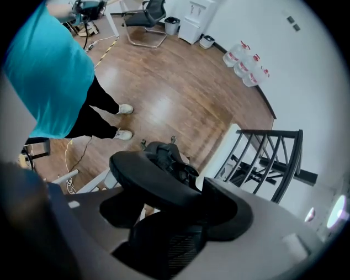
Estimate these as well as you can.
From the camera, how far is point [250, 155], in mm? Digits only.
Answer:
993
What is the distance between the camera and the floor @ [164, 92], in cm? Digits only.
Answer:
97.7
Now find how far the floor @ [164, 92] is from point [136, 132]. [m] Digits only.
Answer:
0.614
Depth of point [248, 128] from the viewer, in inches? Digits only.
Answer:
45.6
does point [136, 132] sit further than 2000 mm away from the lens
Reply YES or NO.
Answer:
NO
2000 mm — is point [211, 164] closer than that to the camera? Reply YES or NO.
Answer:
YES
